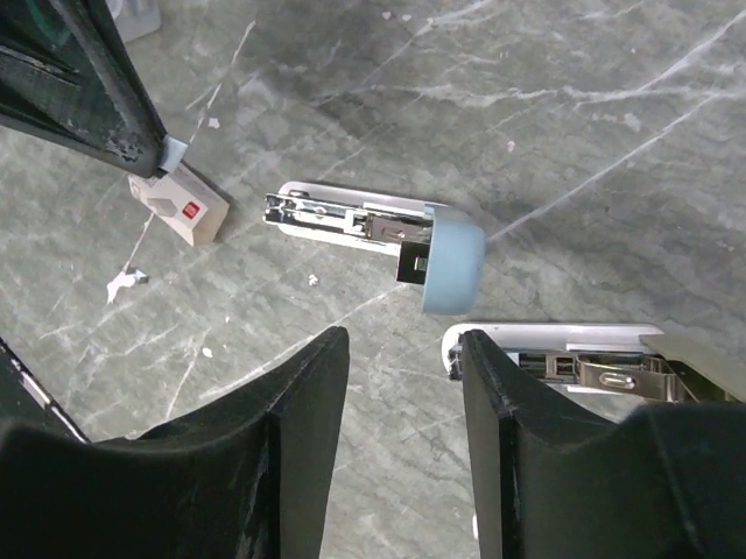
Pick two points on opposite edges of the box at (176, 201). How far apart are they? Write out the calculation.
Real size ≈ 3.2 cm
Edges: (162, 219), (197, 177)
Size in the image = √((197 − 162)² + (219 − 177)²) = 55 px
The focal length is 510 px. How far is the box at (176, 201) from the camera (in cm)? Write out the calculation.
Distance from the camera = focal length × real size / size in the image = 510 × 3.2 / 55 = 29.7 cm
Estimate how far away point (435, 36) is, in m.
0.25
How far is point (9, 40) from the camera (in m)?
0.16
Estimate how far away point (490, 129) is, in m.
0.24
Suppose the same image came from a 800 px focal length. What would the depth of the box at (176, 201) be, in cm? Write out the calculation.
Distance from the camera = focal length × real size / size in the image = 800 × 3.2 / 55 = 46.5 cm
